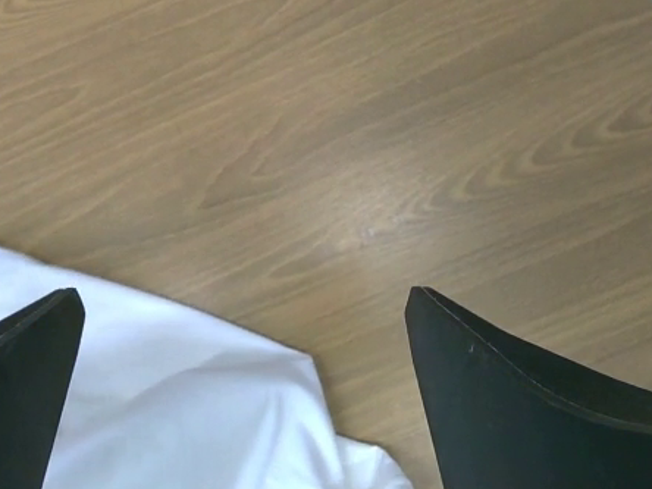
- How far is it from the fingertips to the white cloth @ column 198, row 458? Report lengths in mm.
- Distance is 215 mm.
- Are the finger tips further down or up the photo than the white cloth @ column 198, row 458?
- In the photo, the finger tips appear further up.
